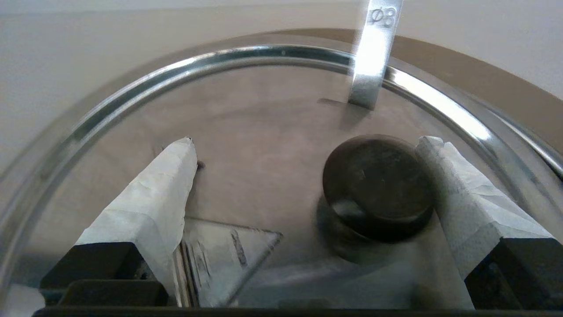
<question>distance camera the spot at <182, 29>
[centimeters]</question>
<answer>22.1 cm</answer>
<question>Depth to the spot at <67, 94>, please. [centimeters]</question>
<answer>18.7 cm</answer>
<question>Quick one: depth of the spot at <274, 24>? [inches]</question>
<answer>8.9 in</answer>
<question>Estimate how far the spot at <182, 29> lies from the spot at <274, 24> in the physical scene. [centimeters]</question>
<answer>7.1 cm</answer>
